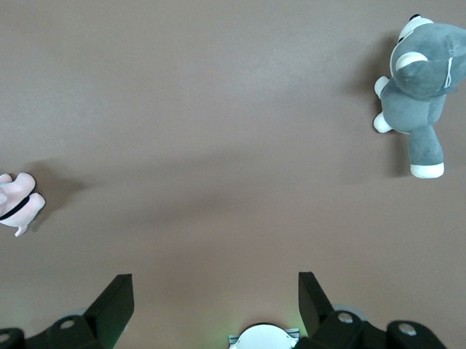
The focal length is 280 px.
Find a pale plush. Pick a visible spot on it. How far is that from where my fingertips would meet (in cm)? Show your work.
Where the fingertips would meet: pixel (216, 278), depth ~ 16.4 cm
Pale plush: pixel (16, 203), depth ~ 59.8 cm
Ahead = object depth - fingertip depth = 59.8 - 16.4 = 43.4 cm
Right of the fingertips ~ -45.8 cm
Down from the fingertips ~ 0.0 cm
Total distance = sqrt(ahead**2 + right**2 + down**2) = sqrt(43.4**2 + (-45.8)**2 + 0.0**2) = 63.1 cm
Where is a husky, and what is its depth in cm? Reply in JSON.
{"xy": [419, 98], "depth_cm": 47.4}
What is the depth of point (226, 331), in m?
0.723
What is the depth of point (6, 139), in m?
0.628
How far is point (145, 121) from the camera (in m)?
0.606
